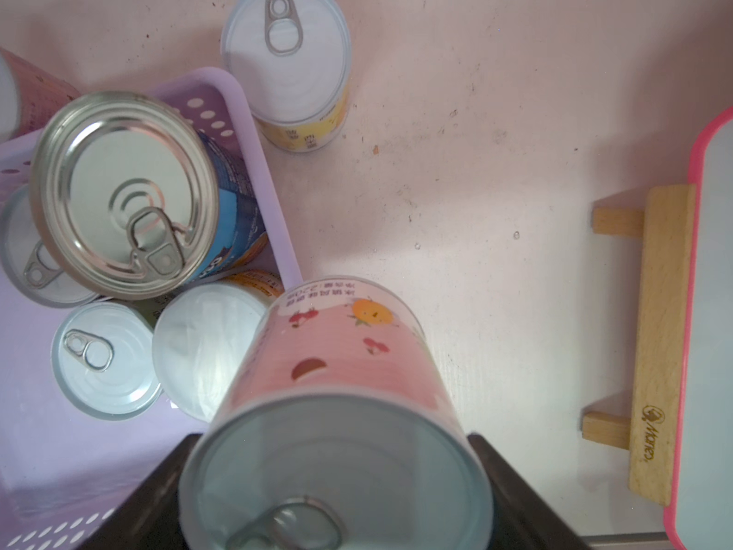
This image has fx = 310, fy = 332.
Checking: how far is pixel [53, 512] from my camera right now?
26 centimetres
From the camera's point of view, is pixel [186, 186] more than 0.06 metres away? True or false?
True
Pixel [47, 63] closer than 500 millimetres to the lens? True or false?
True
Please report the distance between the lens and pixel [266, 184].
16 centimetres
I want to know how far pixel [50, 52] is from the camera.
22 centimetres
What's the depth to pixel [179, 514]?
7 centimetres
